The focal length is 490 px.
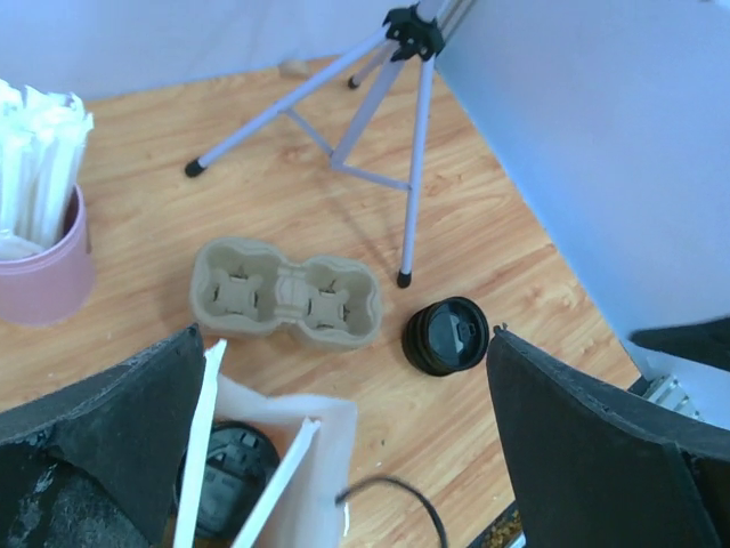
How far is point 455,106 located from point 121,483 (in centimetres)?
89.5

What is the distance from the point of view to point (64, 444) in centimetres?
7.2

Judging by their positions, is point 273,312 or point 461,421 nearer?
point 273,312

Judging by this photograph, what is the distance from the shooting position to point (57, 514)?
0.233 ft

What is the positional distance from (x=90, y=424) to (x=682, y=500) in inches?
3.46

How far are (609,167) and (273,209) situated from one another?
0.533m

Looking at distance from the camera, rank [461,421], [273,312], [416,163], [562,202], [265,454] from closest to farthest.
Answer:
[265,454] → [273,312] → [416,163] → [461,421] → [562,202]

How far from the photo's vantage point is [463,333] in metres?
0.630

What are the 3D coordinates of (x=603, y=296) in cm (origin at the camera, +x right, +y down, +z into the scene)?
(42.0, 3.9, 87.7)

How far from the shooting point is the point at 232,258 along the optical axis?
0.542 meters

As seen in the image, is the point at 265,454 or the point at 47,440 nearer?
the point at 47,440

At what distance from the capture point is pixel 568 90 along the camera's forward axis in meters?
0.794

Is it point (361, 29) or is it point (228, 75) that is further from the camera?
point (361, 29)

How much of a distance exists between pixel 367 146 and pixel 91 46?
0.390 m

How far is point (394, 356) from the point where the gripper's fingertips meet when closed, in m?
0.506

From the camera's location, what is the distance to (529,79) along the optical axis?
0.837 metres

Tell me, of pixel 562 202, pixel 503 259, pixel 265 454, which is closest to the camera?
pixel 265 454

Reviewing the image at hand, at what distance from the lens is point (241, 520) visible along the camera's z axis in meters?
0.381

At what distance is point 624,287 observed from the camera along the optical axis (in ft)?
2.764

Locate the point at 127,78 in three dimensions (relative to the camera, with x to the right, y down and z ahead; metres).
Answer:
(-0.303, -0.249, 0.617)

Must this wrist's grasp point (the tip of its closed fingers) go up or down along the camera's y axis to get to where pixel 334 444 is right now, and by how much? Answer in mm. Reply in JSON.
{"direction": "down", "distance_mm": 89}

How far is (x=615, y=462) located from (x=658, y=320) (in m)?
0.862

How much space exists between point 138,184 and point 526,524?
59.7 cm

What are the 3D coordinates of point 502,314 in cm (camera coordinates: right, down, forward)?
(20.6, 6.1, 74.7)

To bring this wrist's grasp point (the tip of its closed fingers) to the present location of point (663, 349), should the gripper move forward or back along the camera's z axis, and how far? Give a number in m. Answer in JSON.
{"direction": "forward", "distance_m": 0.184}

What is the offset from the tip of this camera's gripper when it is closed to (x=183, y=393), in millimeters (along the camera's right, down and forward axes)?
(-41, 12, -24)

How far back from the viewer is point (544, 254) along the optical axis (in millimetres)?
836
